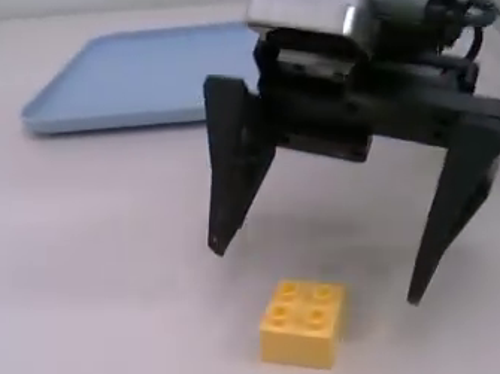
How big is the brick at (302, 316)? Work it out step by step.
Real size ≈ 3.9 cm
Edge pixels: (298, 366), (306, 281)
Size in the image = √((306 - 298)² + (366 - 281)²) = 85 px
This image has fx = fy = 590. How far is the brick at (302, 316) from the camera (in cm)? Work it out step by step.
Distance from the camera = focal length · real size / size in the image = 590 · 3.9 / 85 = 27.1 cm
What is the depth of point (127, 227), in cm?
35.9
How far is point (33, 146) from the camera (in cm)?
46.7
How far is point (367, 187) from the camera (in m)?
0.38
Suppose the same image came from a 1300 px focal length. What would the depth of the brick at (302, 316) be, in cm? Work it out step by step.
Distance from the camera = focal length · real size / size in the image = 1300 · 3.9 / 85 = 59.6 cm
